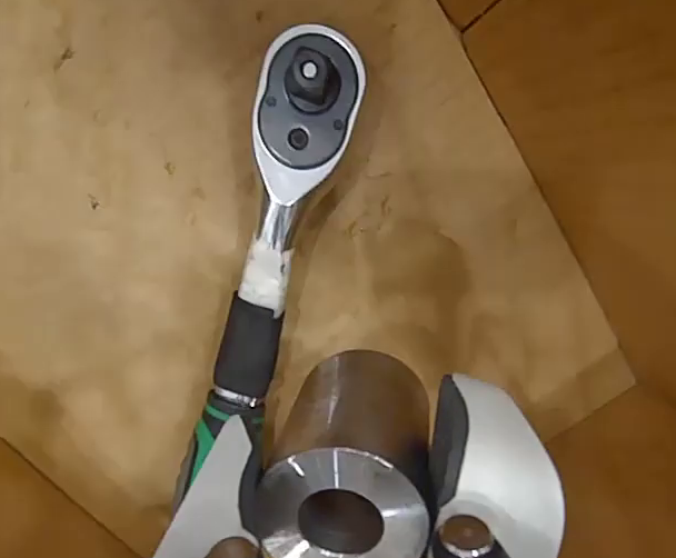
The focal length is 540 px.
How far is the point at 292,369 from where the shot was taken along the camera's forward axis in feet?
0.671

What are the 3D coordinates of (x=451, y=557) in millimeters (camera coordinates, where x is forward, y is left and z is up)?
(77, -18, -43)

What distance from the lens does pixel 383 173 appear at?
19.0 centimetres

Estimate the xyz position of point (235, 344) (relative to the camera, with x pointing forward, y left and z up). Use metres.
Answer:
(0.185, 0.035, -0.023)

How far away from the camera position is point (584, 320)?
0.207 metres

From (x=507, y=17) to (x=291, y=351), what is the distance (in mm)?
125

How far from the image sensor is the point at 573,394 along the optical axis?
8.43 inches

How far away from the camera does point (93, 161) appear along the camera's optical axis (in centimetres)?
18.6

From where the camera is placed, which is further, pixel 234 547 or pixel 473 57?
pixel 473 57

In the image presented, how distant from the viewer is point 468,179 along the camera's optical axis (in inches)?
7.54

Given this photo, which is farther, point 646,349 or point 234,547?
point 646,349

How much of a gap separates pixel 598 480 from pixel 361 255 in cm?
12.1

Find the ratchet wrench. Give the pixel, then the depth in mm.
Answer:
(297, 133), 164 mm

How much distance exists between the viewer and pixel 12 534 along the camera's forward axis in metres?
0.184

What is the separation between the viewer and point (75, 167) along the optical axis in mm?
186

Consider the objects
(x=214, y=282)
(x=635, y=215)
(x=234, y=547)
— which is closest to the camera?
(x=234, y=547)

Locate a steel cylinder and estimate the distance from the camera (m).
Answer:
(348, 477), 0.099 m

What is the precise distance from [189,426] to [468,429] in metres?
0.143

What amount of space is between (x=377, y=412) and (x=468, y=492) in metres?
0.028
